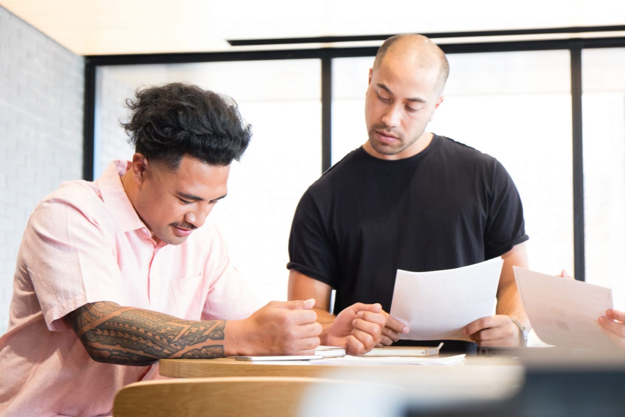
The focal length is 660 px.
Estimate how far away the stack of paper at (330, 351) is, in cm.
136.5
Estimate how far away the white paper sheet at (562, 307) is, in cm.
139.1
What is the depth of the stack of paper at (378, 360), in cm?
115.3
